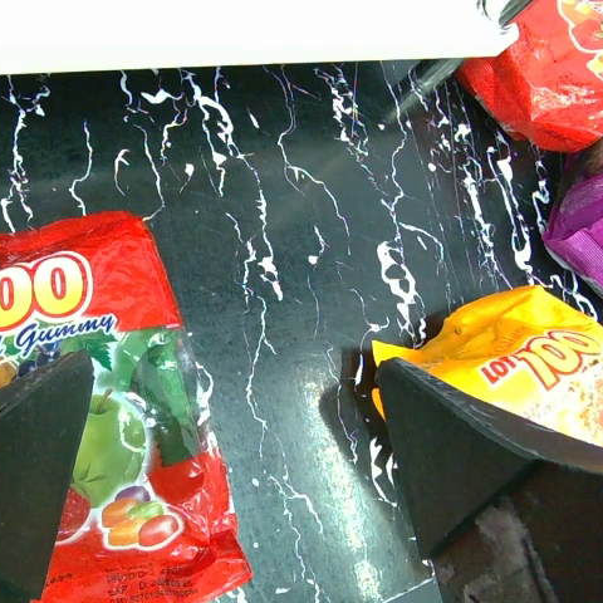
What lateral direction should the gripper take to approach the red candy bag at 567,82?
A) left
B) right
B)
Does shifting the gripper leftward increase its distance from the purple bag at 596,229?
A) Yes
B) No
A)
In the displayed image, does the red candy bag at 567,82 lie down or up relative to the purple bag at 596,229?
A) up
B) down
A)
